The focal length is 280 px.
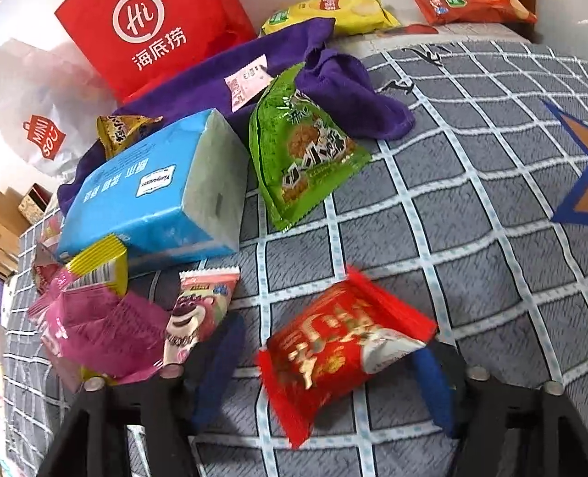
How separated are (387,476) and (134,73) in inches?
20.18

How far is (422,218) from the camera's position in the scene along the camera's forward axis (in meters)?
0.134

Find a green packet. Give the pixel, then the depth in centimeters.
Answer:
[303,146], 14.2 centimeters

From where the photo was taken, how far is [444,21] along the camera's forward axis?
0.263 meters

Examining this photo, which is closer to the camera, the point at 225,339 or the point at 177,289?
the point at 225,339

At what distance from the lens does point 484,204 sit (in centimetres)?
12.2

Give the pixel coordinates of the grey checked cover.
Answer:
(477,216)

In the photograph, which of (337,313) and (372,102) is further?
(372,102)

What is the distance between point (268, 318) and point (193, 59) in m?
0.367

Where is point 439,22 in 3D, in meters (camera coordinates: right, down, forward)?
(0.189, -0.303, 0.265)

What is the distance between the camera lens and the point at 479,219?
12.0cm

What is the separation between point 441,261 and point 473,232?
23 millimetres

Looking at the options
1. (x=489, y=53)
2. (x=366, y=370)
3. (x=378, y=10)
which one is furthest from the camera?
(x=378, y=10)

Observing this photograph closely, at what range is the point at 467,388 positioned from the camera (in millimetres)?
62

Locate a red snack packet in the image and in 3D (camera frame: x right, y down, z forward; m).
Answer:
(344, 349), at (0.017, 0.038, 0.091)

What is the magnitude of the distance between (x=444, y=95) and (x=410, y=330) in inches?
7.18

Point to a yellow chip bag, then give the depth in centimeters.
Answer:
[330,11], 28.5 centimeters

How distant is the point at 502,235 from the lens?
11.1cm

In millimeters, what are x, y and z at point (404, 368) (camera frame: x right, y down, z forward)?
(44, 54, 101)

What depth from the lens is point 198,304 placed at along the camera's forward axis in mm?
138

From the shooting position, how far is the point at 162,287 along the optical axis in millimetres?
176
